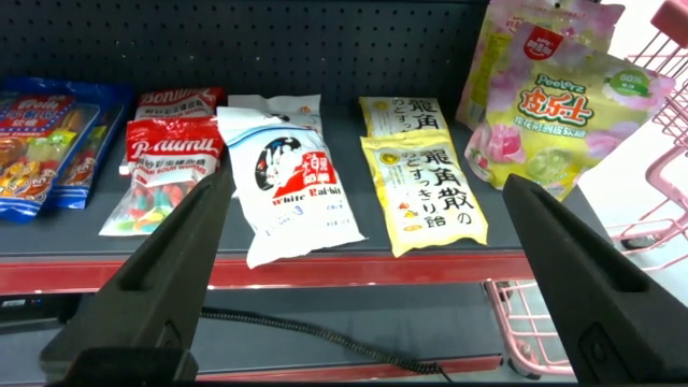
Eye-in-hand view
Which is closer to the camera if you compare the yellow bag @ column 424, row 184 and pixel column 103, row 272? pixel column 103, row 272
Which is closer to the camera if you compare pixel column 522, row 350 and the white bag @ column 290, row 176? white bag @ column 290, row 176
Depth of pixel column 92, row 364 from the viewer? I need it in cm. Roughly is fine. 6
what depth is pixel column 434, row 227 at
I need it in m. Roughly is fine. 0.41
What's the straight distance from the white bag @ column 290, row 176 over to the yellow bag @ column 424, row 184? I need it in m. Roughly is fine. 0.17
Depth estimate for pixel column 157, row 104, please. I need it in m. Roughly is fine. 0.51
